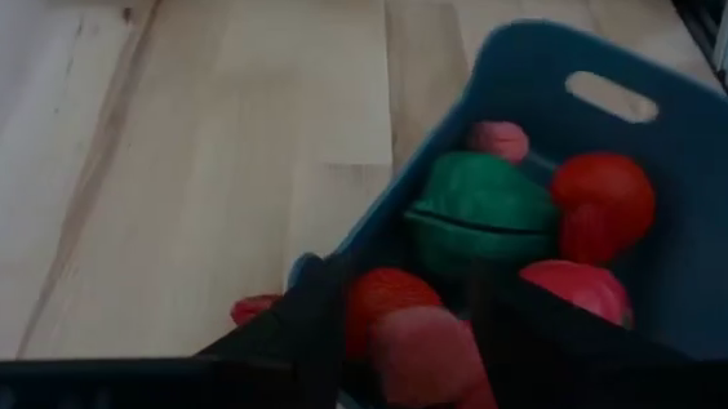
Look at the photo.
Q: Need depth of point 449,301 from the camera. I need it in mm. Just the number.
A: 155
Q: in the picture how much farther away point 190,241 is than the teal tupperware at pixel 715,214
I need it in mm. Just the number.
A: 33
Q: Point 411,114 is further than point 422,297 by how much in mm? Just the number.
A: 83
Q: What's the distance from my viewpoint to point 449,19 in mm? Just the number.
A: 256
